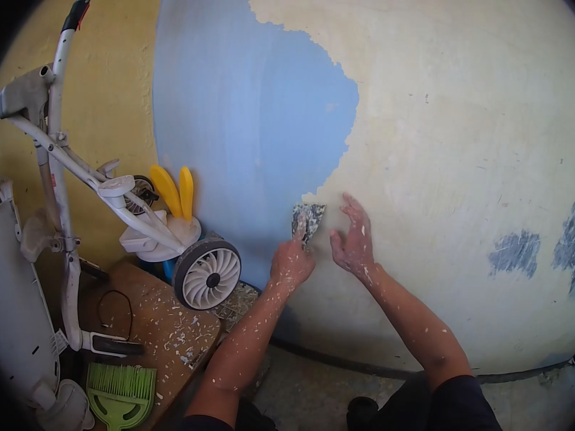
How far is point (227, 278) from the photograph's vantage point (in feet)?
1.164

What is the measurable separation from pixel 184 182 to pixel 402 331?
0.638 meters

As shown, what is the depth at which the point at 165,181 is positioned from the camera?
65.1 cm

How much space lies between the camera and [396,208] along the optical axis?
1.374ft

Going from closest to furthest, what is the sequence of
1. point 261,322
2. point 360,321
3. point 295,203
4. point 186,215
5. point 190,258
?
point 190,258, point 261,322, point 295,203, point 360,321, point 186,215

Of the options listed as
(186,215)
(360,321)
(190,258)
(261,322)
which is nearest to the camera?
(190,258)

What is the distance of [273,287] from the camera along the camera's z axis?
0.387m

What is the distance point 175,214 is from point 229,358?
54.4 centimetres

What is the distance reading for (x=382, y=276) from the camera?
1.262ft

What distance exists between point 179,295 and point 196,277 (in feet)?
0.131

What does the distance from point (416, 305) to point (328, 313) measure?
372 millimetres

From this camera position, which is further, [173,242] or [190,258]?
[173,242]

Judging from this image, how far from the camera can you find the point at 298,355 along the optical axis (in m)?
0.835

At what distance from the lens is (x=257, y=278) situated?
28.16 inches

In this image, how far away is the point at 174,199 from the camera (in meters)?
0.666

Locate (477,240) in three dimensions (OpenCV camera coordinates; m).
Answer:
(0.420, 0.056, 0.352)

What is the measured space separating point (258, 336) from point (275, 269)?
0.136 m

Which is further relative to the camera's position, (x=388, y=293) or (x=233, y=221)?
(x=233, y=221)

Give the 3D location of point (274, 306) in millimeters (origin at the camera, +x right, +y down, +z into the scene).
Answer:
(-24, 158, 363)

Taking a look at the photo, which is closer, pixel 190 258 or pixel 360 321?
pixel 190 258

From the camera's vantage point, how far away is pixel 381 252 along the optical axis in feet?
1.560

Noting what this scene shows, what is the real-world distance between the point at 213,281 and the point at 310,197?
27.6 centimetres

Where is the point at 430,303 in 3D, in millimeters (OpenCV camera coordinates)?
(377, 237, 465)
